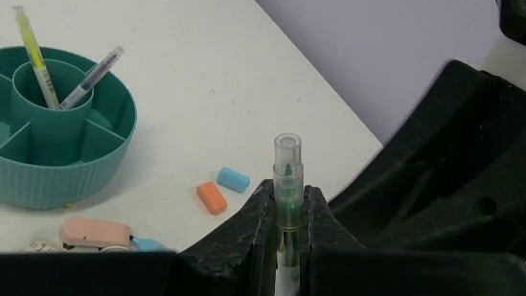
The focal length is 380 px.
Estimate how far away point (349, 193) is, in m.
0.163
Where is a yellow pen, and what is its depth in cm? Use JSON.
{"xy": [29, 43], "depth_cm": 31.6}
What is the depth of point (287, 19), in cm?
88.0
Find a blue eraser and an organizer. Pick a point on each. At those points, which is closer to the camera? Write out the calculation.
Blue eraser: at (232, 179), depth: about 50.8 cm
Organizer: at (59, 175), depth: about 32.4 cm
Comparison: 32.4 < 50.8
Closer: organizer
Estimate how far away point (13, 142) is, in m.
0.315
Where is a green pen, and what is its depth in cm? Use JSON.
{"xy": [288, 170], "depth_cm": 11.5}
